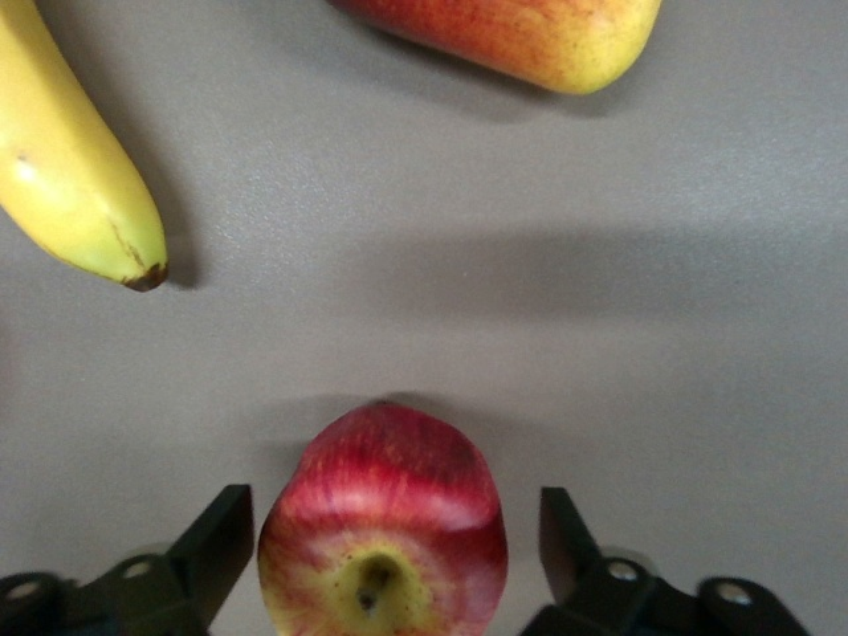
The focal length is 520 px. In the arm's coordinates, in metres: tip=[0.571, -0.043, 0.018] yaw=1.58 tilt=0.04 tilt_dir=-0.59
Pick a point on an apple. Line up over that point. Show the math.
Apple: pixel (384, 537)
Spot straight below the gripper: (396, 517)
Gap right in the picture ≈ 0.001 m
Gap up in the picture ≈ 0.016 m (as if seen from straight overhead; perspective puts the point's pixel below the landing spot)
Picture right, in the arm's axes = (cos(yaw), sin(yaw)) = (cos(1.58), sin(1.58)) = (-0.009, 1.000)
Picture up, in the arm's axes = (-sin(yaw), cos(yaw)) = (-1.000, -0.009)
Move = gap right × picture right + gap up × picture up = 0.001 × (-0.009, 1.000) + 0.016 × (-1.000, -0.009) = (-0.016, 0.001) m
Target = tip + move = (0.571, -0.043) + (-0.016, 0.001) = (0.555, -0.042) m
Distance to move = √((-0.016)² + 0.001²) = 0.016 m
Already lined up (within 0.02 m)? 0.016 < 0.02, so yes
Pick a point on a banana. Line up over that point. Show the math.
Banana: pixel (74, 192)
Spot straight below the gripper: (396, 517)
Gap right in the picture ≈ -0.088 m
Gap up in the picture ≈ 0.103 m
Picture right, in the arm's axes = (cos(yaw), sin(yaw)) = (cos(1.58), sin(1.58)) = (-0.009, 1.000)
Picture up, in the arm's axes = (-sin(yaw), cos(yaw)) = (-1.000, -0.009)
Move = gap right × picture right + gap up × picture up = -0.088 × (-0.009, 1.000) + 0.103 × (-1.000, -0.009) = (-0.102, -0.089) m
Target = tip + move = (0.571, -0.043) + (-0.102, -0.089) = (0.469, -0.132) m
Distance to move = √((-0.102)² + (-0.089)²) = 0.135 m
Already lined up (within 0.02 m)? 0.135 ≥ 0.02, so no
